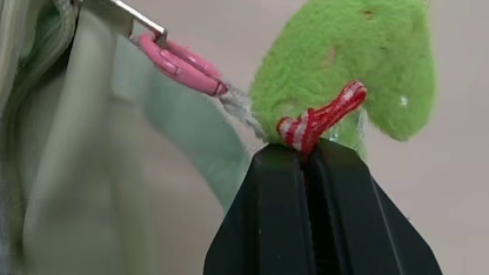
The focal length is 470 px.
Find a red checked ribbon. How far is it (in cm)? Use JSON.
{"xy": [301, 133], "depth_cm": 9.3}
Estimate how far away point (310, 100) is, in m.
0.096
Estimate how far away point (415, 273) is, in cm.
6.4
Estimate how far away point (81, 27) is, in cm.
12.1
